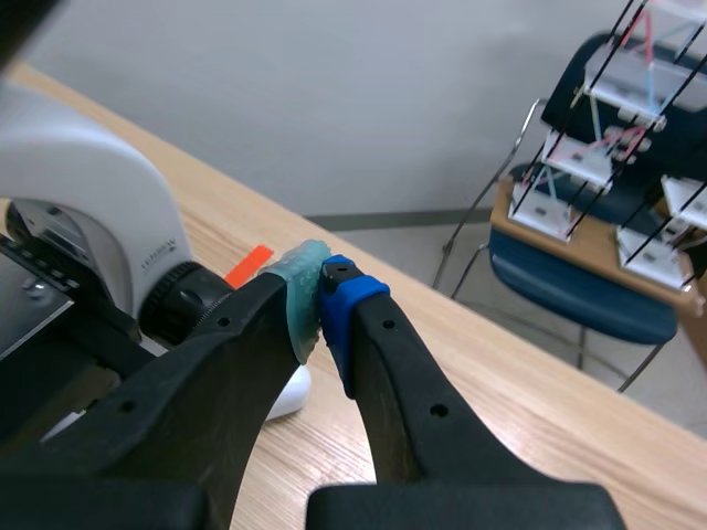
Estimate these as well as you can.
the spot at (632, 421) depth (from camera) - 438 mm
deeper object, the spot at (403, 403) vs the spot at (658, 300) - The spot at (658, 300)
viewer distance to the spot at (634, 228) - 1127 mm
